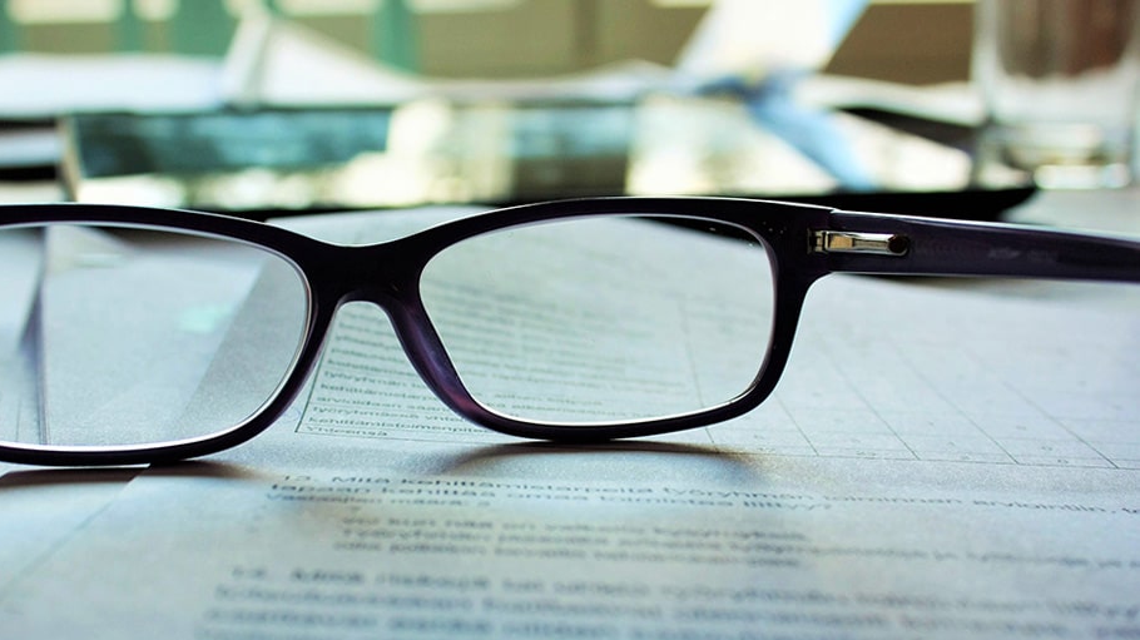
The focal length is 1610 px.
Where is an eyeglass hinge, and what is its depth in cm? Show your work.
Position in the image: (860, 243)
Edge pixels: (813, 239), (910, 246)
Size in pixels = √((910 - 813)² + (246 - 239)²) = 97 px
Real size ≈ 1.3 cm
Depth = focal length · real size / size in pixels = 1610 · 1.3 / 97 = 21.6 cm
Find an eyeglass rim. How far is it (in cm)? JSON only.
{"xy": [318, 318], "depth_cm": 21.1}
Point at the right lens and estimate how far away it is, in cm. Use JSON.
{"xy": [104, 335], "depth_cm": 23.2}
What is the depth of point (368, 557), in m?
0.173
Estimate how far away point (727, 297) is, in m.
0.252
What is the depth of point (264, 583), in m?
0.169
